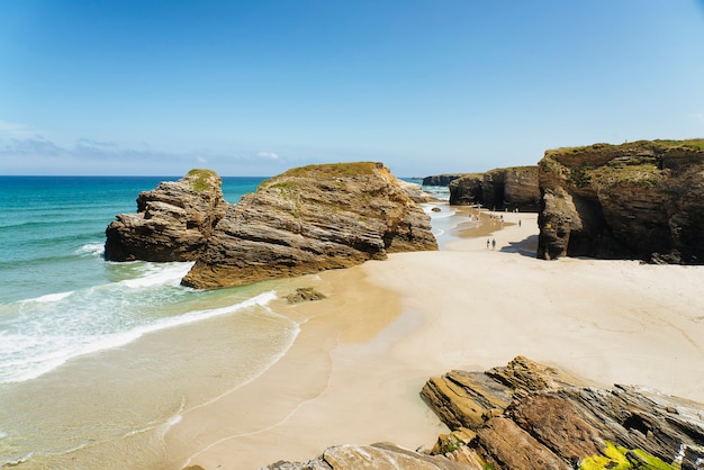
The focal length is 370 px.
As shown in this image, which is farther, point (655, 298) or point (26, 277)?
point (26, 277)

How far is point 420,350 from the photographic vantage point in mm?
14375

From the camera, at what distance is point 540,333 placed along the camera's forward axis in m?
15.3

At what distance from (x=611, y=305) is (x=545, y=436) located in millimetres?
14406

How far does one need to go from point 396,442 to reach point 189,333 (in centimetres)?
1046

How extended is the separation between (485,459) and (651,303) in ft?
53.1

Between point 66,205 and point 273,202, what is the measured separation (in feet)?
231

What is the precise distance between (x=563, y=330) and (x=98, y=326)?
2029cm

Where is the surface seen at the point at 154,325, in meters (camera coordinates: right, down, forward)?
(-8.90, 4.08, 16.81)

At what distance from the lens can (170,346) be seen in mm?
14625

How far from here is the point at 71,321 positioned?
687 inches

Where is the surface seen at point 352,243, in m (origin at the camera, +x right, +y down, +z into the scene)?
(0.04, 0.61, 27.05)

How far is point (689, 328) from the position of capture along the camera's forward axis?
15070mm

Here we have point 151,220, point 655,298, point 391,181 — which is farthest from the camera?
point 391,181

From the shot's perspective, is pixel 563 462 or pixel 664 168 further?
pixel 664 168

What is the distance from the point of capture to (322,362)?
13555 mm

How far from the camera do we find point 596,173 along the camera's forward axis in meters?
28.1

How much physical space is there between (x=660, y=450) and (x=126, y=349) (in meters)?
16.1

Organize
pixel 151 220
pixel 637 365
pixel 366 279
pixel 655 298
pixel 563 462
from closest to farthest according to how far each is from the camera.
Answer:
pixel 563 462
pixel 637 365
pixel 655 298
pixel 366 279
pixel 151 220

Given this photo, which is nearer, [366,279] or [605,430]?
[605,430]

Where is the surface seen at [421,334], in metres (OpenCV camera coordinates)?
(2.94, 4.23, 15.84)

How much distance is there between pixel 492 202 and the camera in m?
75.1

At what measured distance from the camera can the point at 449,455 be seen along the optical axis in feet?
21.9
